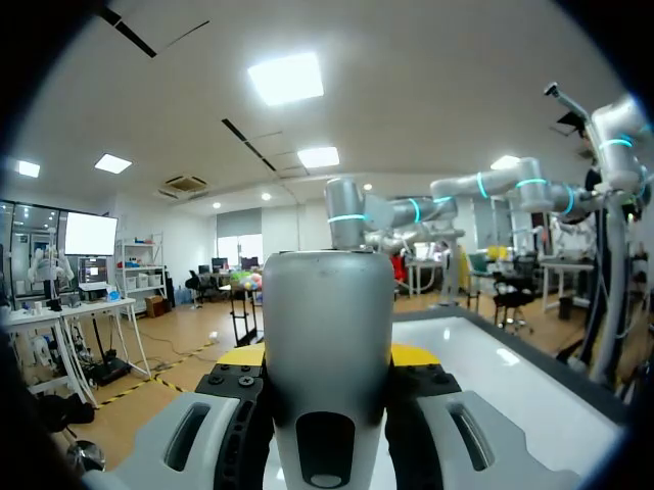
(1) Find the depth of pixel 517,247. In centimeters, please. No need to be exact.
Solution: Approximately 366 cm
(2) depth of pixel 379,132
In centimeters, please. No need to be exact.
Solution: Approximately 258 cm
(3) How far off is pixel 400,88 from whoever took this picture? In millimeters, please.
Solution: Approximately 1655 mm
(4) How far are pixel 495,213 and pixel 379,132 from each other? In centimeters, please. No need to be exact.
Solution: Approximately 337 cm
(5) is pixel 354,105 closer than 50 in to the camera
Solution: No
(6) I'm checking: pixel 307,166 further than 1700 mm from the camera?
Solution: Yes
